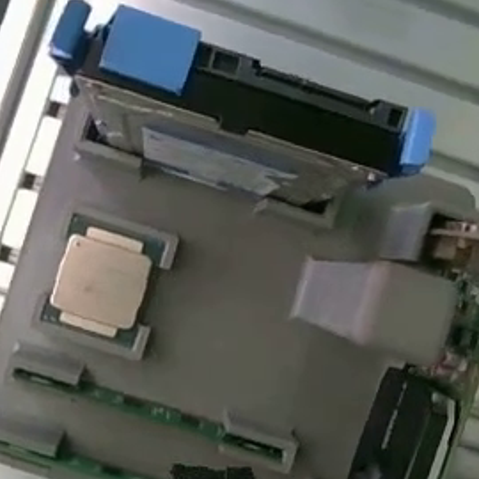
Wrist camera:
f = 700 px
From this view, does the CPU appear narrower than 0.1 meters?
yes
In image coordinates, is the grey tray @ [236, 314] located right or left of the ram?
right
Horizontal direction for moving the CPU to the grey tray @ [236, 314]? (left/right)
right
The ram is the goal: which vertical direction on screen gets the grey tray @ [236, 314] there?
down
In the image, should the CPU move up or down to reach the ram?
down
